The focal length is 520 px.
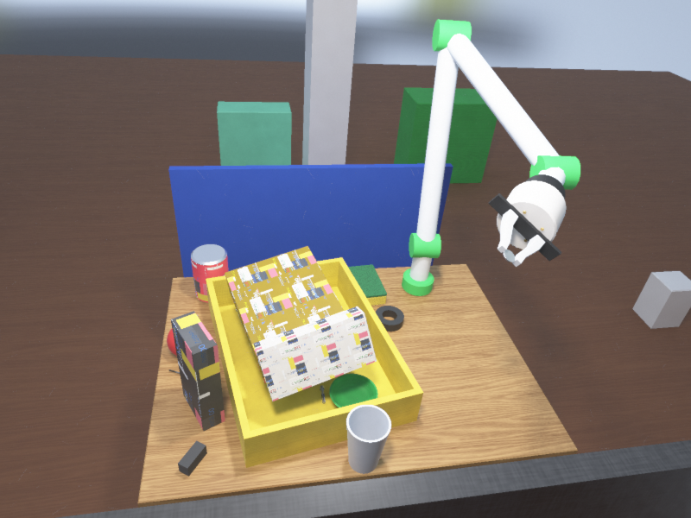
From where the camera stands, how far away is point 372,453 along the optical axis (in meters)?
0.776

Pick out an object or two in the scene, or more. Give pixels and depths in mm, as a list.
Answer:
- can (207, 267): 1056 mm
- bowl (352, 389): 943 mm
- block (192, 458): 793 mm

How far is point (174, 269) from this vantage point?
224.8 cm

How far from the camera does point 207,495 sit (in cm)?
77.4

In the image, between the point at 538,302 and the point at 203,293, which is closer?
the point at 203,293

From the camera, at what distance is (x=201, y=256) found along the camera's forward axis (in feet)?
3.504

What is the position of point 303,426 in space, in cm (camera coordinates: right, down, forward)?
(-6.5, 25.9, 80.0)

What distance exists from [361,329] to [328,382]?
16.0 centimetres

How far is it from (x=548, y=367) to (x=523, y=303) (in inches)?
14.45

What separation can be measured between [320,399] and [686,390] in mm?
1623

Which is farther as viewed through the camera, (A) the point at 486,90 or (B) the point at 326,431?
(A) the point at 486,90

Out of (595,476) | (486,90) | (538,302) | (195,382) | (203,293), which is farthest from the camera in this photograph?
(538,302)

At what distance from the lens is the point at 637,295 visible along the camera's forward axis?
233.3cm

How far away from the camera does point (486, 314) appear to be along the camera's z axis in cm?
115.2

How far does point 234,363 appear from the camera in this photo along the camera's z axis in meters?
0.981

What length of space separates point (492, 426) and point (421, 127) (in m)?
2.215

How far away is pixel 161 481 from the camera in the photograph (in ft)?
2.568

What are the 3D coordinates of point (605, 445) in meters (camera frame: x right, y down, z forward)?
(0.841, 0.601, 1.667)
